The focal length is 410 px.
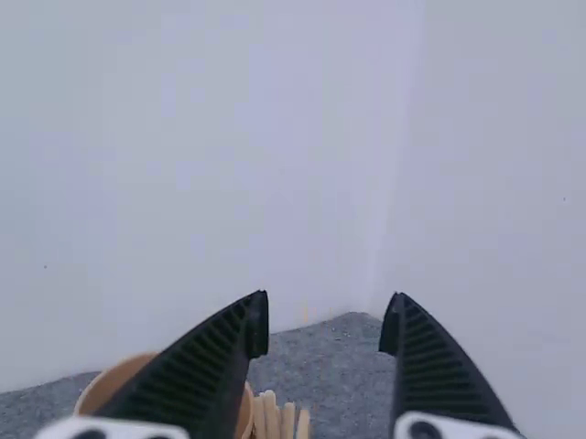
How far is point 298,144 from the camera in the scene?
1.678ft

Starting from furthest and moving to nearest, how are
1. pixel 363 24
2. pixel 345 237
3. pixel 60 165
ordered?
pixel 345 237 > pixel 363 24 > pixel 60 165

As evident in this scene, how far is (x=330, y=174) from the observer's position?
55.1cm

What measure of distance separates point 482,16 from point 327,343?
41.5cm

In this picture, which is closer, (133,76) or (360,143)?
(133,76)

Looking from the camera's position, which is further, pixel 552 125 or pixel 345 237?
pixel 345 237

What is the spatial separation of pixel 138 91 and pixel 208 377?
0.373 meters

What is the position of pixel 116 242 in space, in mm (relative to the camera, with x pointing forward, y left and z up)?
(443, 198, -24)

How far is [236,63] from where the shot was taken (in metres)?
0.437

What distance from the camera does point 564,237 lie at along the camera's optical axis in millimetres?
421

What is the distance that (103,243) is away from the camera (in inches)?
17.13

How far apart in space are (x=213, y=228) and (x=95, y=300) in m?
0.148

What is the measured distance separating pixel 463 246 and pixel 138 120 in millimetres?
401

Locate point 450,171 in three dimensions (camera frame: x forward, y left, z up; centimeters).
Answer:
(51.8, -18.7, 6.1)

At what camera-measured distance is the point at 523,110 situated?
43.7 cm

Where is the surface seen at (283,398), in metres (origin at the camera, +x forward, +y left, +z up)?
(0.417, 0.019, -0.180)

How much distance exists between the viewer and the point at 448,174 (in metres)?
0.521

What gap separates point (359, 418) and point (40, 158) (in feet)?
1.268

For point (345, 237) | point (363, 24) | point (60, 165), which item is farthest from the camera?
point (345, 237)

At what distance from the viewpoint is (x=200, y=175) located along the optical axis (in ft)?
1.514

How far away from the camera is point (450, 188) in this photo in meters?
0.523

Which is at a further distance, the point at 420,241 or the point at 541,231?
the point at 420,241

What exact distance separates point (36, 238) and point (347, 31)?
0.401 meters
